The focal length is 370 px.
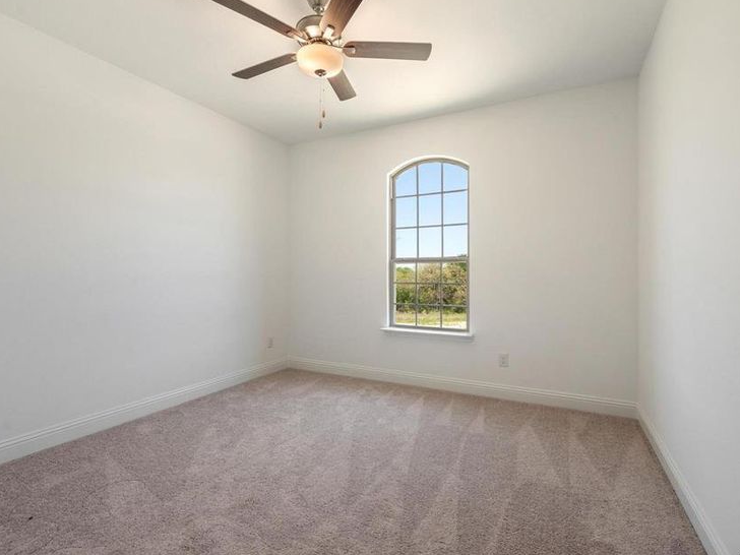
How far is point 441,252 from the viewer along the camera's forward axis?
3.88 metres

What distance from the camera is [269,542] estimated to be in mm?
1645

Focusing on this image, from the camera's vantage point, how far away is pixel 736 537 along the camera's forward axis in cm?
127

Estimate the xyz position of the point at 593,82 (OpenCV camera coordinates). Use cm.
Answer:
(190, -165, 301)

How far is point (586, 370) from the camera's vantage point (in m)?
3.09

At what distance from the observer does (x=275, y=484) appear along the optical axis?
210cm

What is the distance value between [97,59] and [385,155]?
2.57 m

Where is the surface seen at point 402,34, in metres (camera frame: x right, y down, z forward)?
(0.22, -1.63, 2.43)

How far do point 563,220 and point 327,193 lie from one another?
2.59 m

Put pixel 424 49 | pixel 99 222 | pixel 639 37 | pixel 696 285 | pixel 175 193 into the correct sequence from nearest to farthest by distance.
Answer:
1. pixel 696 285
2. pixel 424 49
3. pixel 639 37
4. pixel 99 222
5. pixel 175 193

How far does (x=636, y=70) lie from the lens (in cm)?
281

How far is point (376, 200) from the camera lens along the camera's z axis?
4127 millimetres

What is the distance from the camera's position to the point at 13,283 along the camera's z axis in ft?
8.01

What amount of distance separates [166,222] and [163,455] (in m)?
1.95

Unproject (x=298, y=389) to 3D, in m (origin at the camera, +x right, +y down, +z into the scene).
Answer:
(-0.72, 1.15, 3.79)

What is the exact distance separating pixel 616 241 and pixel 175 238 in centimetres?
388

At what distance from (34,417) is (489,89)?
166 inches

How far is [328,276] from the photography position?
4.42 meters

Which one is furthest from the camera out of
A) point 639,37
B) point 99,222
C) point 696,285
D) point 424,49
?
point 99,222

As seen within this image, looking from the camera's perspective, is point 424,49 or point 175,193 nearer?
point 424,49

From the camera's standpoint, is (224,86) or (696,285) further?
(224,86)

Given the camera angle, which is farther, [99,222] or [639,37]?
[99,222]

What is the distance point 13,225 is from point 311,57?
2193mm
